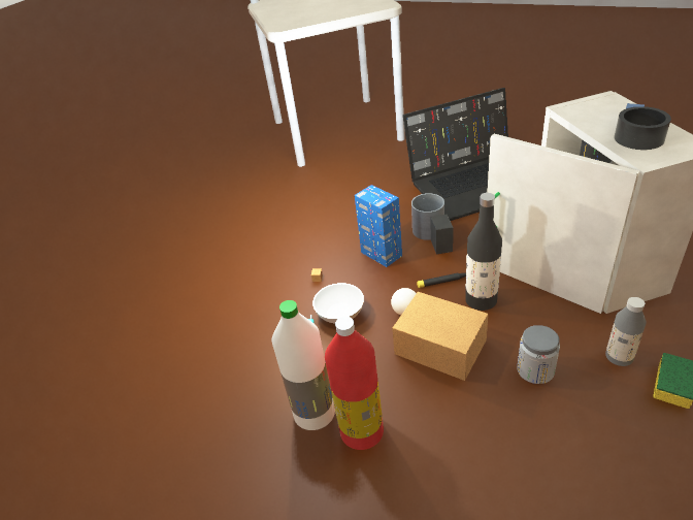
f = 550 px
1. What's the z-distance of the marker at (440, 280) from the camera? Round it.
The marker at (440, 280) has a depth from the camera of 5 feet.
2. Depth reading at the ball at (402, 299)? Round it.
The camera is separated from the ball at (402, 299) by 4 feet.
3. closer one? pixel (179, 265) / the bottle at (303, 368)
Of pixel (179, 265) and the bottle at (303, 368), the shallower in depth is the bottle at (303, 368).
4. How far does the camera sit from pixel (467, 134)? Round it.
Pixel (467, 134) has a depth from the camera of 6 feet.
5. Say the depth of pixel (484, 53). Round it.
Along the camera's viewing axis, pixel (484, 53) is 8 feet out.
6. I'd like to know the distance between the bottle at (303, 368) and the marker at (440, 280). Round it.
Measured point to point, the bottle at (303, 368) and the marker at (440, 280) are 2 feet apart.
